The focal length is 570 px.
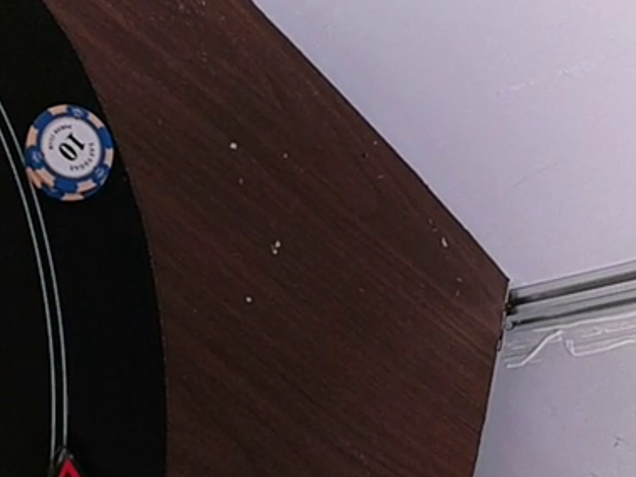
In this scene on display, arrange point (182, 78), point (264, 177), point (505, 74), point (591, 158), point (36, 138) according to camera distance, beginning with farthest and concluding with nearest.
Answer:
point (591, 158)
point (505, 74)
point (264, 177)
point (182, 78)
point (36, 138)

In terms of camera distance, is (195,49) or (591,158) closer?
(195,49)

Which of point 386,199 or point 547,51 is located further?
point 386,199

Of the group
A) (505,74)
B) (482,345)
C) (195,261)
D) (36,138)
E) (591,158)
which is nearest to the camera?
(36,138)

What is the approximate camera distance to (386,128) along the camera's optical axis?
15.78 inches

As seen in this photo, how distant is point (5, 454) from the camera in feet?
0.597

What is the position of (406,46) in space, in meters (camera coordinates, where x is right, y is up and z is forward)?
(0.056, 0.123, 0.347)

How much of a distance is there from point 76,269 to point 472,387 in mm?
293

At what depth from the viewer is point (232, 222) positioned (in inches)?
11.38

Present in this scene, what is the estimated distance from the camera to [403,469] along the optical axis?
32.8 centimetres

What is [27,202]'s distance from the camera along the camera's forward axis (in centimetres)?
21.4

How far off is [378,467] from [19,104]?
0.884 ft

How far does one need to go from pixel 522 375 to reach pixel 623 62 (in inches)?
11.54

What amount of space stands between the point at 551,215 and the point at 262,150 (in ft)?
0.781

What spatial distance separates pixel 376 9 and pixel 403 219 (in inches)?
5.62

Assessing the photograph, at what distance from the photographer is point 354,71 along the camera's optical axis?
0.372 m

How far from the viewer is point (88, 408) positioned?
0.691ft

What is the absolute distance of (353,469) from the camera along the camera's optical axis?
0.300 metres

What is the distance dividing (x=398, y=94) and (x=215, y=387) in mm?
230

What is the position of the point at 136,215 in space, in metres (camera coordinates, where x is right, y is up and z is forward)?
(-0.082, 0.010, 0.249)

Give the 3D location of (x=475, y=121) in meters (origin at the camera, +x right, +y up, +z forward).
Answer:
(0.108, 0.081, 0.377)

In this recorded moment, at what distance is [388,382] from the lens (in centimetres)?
33.8

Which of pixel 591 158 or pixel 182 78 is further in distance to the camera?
pixel 591 158
